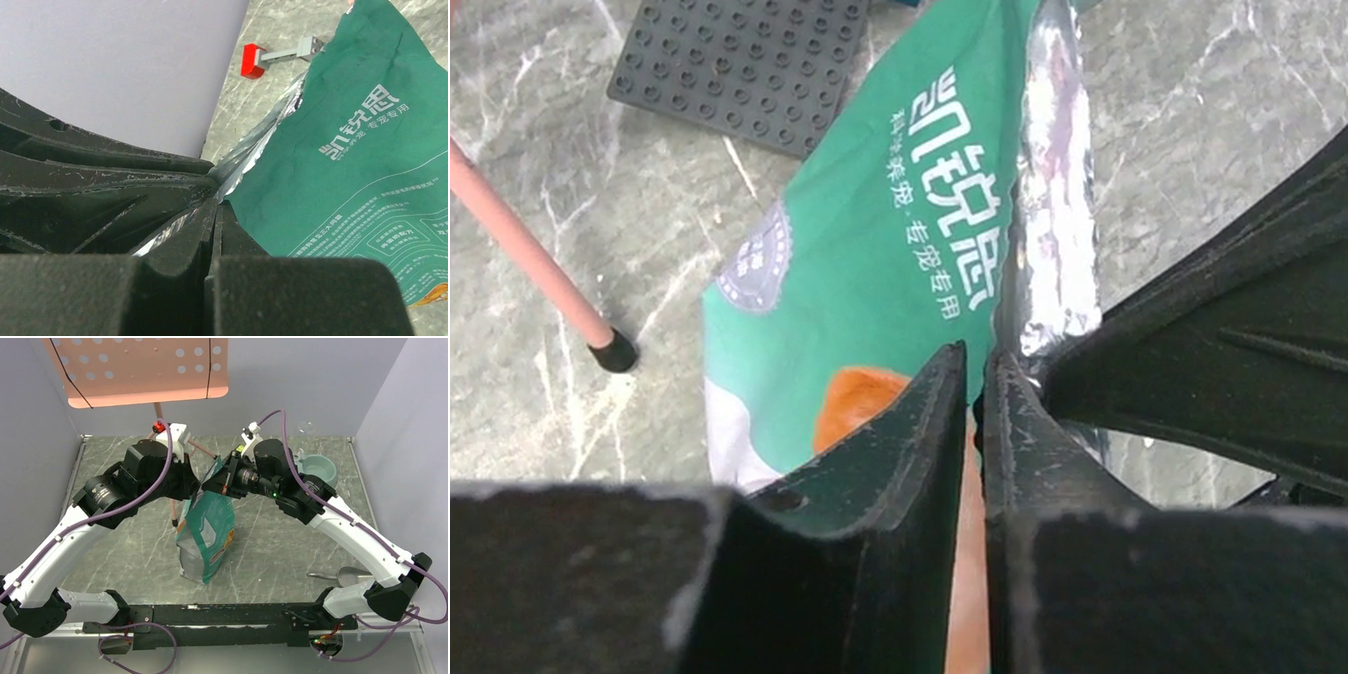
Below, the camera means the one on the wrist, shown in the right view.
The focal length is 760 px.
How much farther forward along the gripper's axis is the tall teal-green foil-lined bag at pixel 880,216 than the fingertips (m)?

Approximately 0.052 metres.

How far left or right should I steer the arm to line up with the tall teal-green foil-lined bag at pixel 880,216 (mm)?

27 millimetres to the left.

